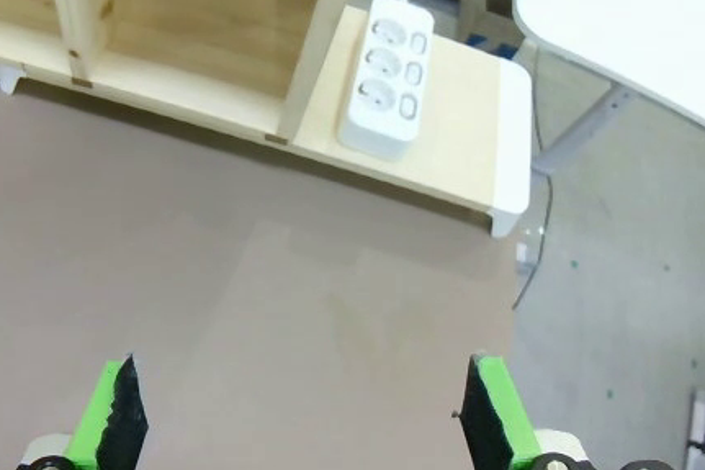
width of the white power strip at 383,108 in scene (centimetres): 6.9
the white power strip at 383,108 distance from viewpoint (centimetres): 53.4
